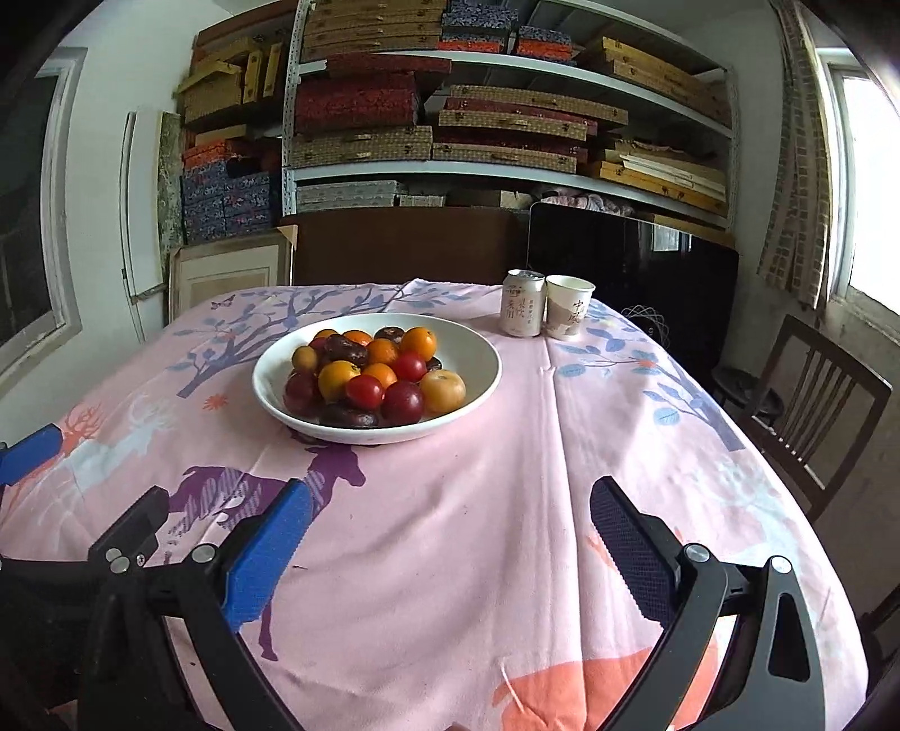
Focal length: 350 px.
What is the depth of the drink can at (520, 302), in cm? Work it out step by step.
True size ≈ 6.3 cm
Endpoints: (501, 301), (545, 305)
Size in pixels = sqrt((545 - 501)^2 + (305 - 301)^2) = 44 px
Distance from the camera = focal length * true size / size in pixels = 350 * 6.3 / 44 = 50.1 cm
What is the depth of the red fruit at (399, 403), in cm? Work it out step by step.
True size ≈ 3.3 cm
Endpoints: (382, 403), (423, 403)
Size in pixels = 423 - 382 = 41 px
Distance from the camera = focal length * true size / size in pixels = 350 * 3.3 / 41 = 28.2 cm
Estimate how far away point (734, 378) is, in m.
1.061
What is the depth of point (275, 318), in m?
0.521
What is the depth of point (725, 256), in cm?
102.5
